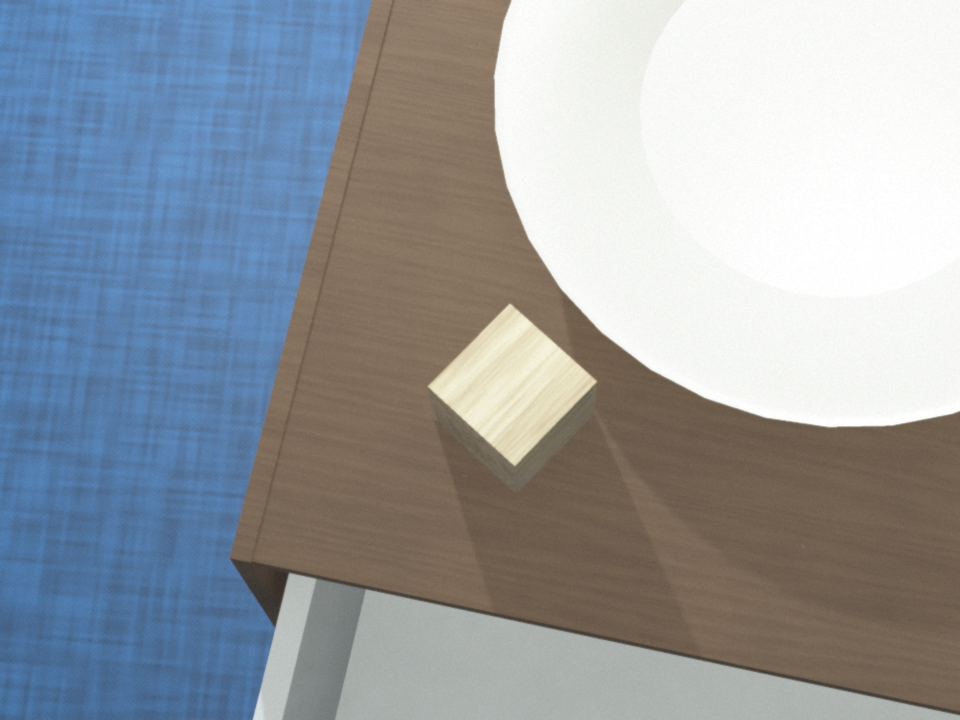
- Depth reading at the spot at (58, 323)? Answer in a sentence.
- Seen from the camera, the spot at (58, 323) lies at a depth of 97.7 centimetres.
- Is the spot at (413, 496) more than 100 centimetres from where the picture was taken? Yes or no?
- No
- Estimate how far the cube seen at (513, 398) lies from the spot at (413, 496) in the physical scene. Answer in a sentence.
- The spot at (413, 496) and the cube seen at (513, 398) sit about 4.6 centimetres from each other.
